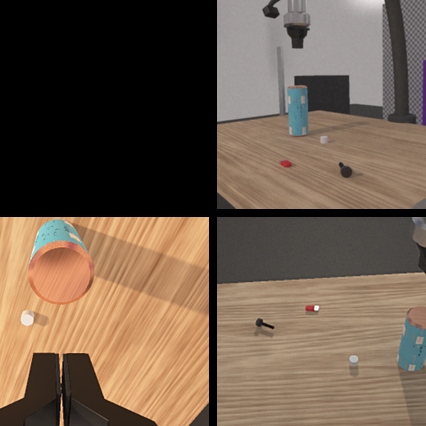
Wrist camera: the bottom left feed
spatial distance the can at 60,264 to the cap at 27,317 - 16.8 cm
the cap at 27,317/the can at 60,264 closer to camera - the can
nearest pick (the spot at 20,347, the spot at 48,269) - the spot at 48,269
